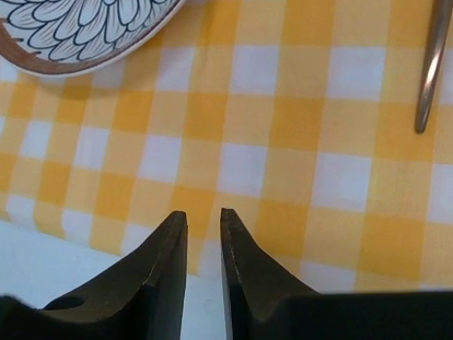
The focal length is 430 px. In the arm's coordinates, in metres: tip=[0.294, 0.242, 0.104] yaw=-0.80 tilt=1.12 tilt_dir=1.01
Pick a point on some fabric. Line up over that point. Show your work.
Fabric: pixel (266, 106)
Spot straight below the gripper: (273, 227)
Gap right in the image ≈ -0.001 m
Gap up in the image ≈ 0.061 m
Image right, in the arm's axes = (cos(yaw), sin(yaw)) = (cos(-0.80), sin(-0.80)) = (0.697, -0.717)
Image up, in the arm's axes = (-sin(yaw), cos(yaw)) = (0.717, 0.697)
Move = gap right × image right + gap up × image up = -0.001 × (0.697, -0.717) + 0.061 × (0.717, 0.697) = (0.043, 0.043) m
New position = tip + move = (0.294, 0.242) + (0.043, 0.043) = (0.337, 0.285) m
Length of the move = √(0.043² + 0.043²) = 0.061 m
Lined up already (within 0.02 m)? 0.061 ≥ 0.02, so no
